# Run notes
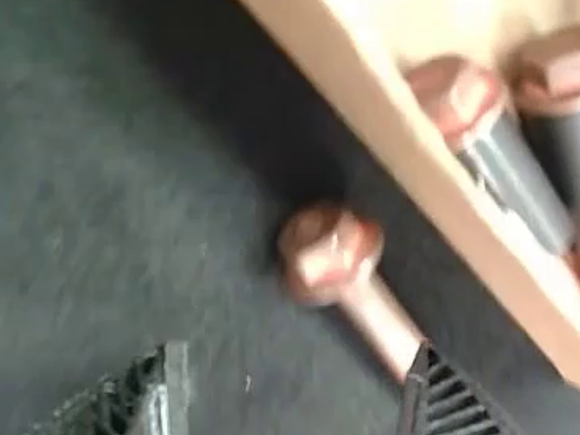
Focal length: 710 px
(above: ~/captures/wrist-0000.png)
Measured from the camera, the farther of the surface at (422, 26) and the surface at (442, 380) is the surface at (422, 26).
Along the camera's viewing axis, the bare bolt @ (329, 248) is 13.8 cm out.
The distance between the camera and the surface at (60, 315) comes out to 12.9 cm.
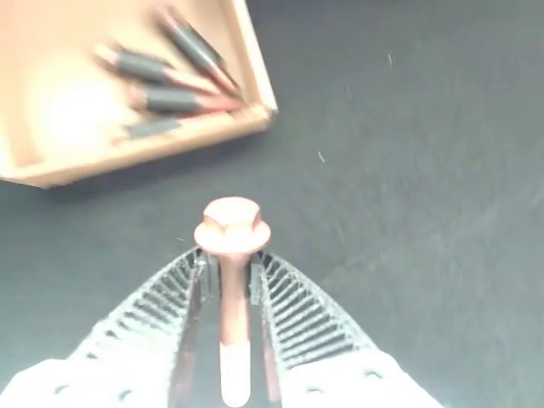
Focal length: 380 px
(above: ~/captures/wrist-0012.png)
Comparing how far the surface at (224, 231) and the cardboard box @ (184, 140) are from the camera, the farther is the cardboard box @ (184, 140).
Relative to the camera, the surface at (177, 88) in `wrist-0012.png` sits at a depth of 25.1 cm.
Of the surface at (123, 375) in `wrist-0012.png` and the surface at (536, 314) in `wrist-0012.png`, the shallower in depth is the surface at (123, 375) in `wrist-0012.png`.
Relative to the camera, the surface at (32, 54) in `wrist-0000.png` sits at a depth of 12.4 cm.
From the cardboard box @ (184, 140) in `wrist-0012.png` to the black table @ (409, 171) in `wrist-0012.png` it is 15.7 cm.
